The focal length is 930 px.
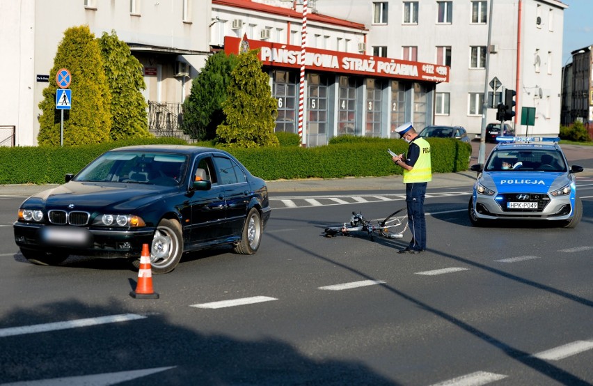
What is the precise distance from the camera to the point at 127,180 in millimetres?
11562

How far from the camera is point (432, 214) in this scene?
20.4 meters

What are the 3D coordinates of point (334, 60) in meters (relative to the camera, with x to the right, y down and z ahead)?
(1.87, -6.54, 45.88)

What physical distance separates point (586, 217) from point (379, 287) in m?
11.1

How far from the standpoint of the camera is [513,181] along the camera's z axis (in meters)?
17.3

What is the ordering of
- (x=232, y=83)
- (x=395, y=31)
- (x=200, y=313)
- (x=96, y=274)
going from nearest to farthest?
(x=200, y=313) < (x=96, y=274) < (x=232, y=83) < (x=395, y=31)

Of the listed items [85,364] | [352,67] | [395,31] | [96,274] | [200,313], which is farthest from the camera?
[395,31]

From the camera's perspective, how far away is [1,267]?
11.0 m

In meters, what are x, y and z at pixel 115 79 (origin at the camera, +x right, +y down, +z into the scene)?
(-6.21, -3.90, 31.84)

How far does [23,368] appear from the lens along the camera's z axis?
621 cm

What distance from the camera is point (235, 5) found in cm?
5453

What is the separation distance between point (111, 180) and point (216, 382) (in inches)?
236

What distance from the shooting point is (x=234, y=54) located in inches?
1554

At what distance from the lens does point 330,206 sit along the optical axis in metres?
22.5

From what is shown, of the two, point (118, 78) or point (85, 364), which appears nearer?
point (85, 364)

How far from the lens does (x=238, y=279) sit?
10727 mm

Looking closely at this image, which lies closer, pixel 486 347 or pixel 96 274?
pixel 486 347

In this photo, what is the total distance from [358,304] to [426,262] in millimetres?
3622

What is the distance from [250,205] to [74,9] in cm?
2381

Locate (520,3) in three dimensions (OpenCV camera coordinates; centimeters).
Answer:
(1524, -1287, 6331)

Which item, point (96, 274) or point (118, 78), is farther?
point (118, 78)

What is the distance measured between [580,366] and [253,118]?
25247 millimetres

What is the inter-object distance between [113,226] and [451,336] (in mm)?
4208
